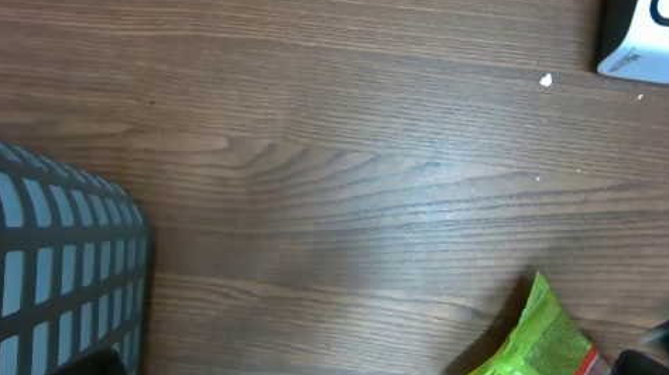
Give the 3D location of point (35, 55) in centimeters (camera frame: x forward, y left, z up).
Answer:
(42.2, 26.1, 11.5)

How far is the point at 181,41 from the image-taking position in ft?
1.375

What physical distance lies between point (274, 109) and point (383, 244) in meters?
0.154

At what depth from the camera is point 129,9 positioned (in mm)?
422

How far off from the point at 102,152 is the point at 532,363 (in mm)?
406

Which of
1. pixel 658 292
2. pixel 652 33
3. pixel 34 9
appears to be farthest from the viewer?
pixel 34 9

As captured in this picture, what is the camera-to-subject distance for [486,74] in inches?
16.15

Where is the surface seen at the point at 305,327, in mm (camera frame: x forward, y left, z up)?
(402, 25, -125)

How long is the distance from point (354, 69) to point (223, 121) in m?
0.125

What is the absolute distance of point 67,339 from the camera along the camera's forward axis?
0.239 m

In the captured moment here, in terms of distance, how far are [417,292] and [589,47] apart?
273 mm

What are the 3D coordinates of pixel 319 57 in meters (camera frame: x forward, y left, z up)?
(0.415, 0.012, 0.115)

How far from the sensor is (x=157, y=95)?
0.417 meters

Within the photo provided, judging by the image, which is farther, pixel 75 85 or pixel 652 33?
pixel 75 85

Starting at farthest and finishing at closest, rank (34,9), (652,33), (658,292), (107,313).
(34,9), (658,292), (652,33), (107,313)

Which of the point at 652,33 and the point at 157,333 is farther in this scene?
the point at 157,333

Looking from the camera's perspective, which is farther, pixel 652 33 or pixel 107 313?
pixel 652 33

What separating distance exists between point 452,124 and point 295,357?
250mm

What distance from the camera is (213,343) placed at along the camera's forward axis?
40.4 cm

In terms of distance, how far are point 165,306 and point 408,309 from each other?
0.214 metres

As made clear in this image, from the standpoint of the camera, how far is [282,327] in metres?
0.403

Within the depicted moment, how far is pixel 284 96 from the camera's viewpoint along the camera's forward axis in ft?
1.358

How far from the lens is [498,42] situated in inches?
16.21
